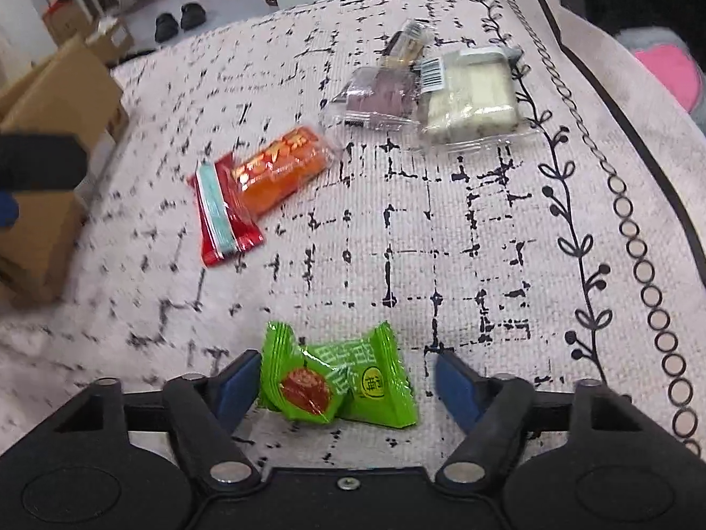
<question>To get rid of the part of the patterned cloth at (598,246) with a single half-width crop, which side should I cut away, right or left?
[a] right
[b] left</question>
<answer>a</answer>
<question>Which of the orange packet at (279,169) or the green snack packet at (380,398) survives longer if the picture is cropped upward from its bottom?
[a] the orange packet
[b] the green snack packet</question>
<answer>a</answer>
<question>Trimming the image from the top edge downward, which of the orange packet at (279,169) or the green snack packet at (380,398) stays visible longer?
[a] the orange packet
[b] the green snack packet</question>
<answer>b</answer>
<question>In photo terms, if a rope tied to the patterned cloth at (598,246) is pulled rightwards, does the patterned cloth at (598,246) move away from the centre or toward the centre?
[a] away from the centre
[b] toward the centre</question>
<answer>a</answer>
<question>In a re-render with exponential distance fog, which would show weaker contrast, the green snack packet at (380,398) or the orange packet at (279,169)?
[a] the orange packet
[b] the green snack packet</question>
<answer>a</answer>
